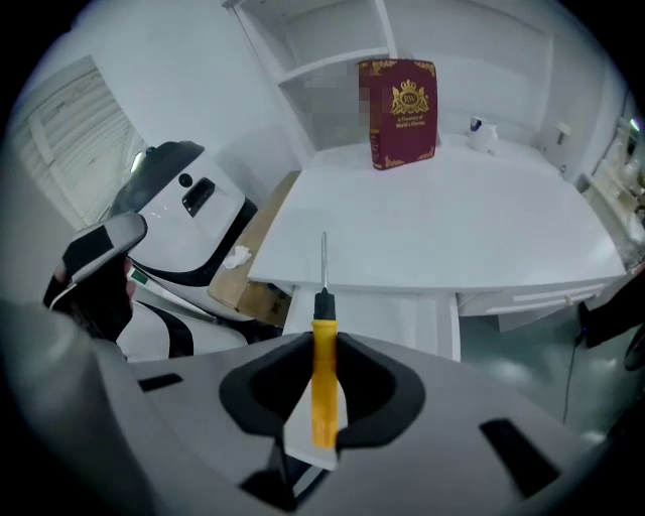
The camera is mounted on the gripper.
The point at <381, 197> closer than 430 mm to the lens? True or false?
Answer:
True
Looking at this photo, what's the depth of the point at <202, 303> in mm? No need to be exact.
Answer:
605 mm
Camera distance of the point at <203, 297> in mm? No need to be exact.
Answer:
558 mm
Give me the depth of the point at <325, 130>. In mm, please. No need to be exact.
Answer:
509 mm
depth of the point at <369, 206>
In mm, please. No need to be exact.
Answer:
266 mm
